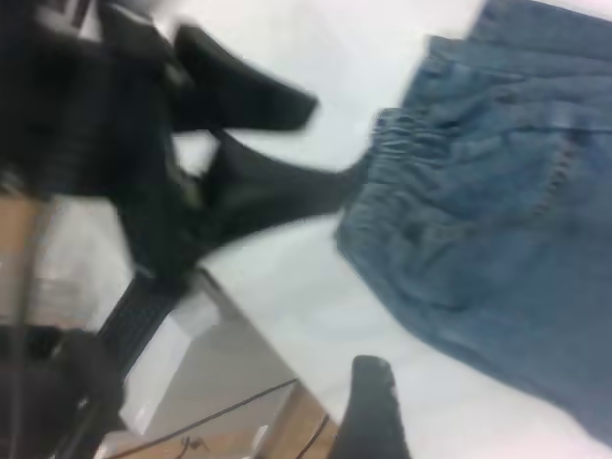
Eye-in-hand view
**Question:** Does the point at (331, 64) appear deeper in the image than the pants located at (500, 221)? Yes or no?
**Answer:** Yes.

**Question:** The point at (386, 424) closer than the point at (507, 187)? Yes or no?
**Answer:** Yes.

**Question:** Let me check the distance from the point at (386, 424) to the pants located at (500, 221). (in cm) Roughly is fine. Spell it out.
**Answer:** Thirty-three centimetres.

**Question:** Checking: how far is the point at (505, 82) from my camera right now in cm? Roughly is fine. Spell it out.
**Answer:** Forty-one centimetres.

